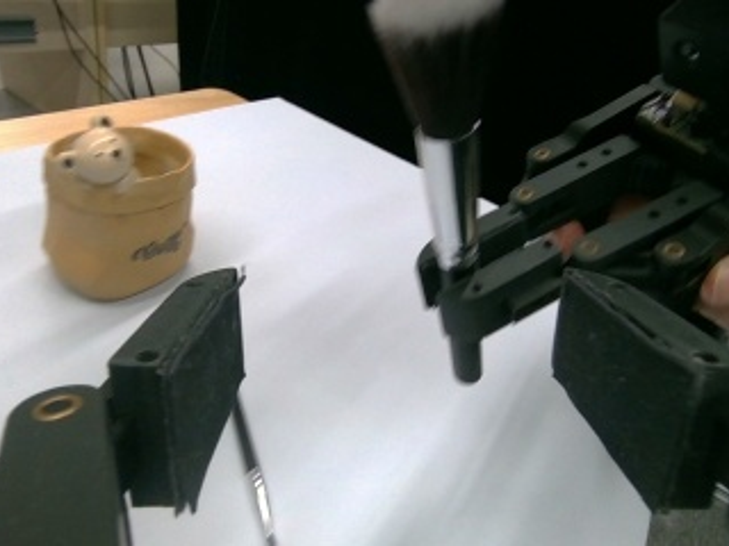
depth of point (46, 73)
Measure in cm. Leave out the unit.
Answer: 157
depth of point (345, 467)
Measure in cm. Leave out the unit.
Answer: 24
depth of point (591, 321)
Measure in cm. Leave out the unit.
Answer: 9
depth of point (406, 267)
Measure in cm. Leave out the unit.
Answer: 39
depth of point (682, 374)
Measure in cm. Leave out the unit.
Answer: 7
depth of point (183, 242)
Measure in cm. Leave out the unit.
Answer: 30
